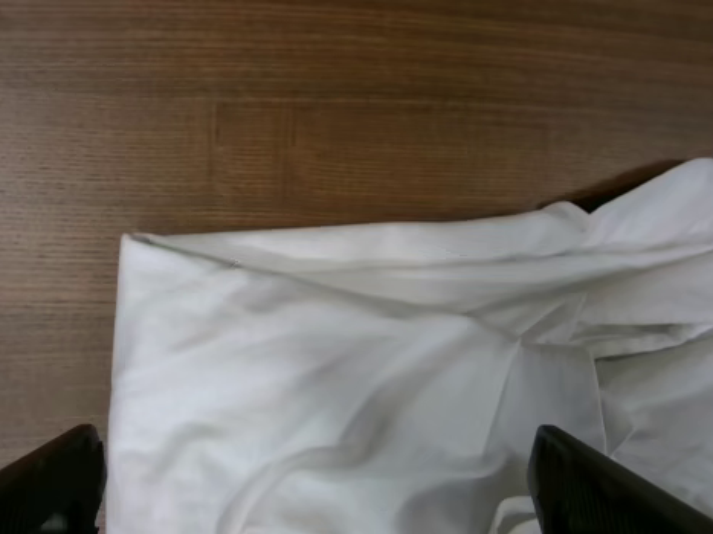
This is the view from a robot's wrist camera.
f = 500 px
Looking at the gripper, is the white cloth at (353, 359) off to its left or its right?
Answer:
Right
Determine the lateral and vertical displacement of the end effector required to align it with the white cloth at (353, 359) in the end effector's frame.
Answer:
Right: 1.7 centimeters, then down: 7.6 centimeters
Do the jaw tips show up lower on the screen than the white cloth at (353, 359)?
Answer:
Yes
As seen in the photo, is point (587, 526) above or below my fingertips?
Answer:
Below
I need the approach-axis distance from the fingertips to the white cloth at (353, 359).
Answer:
13.6 centimeters
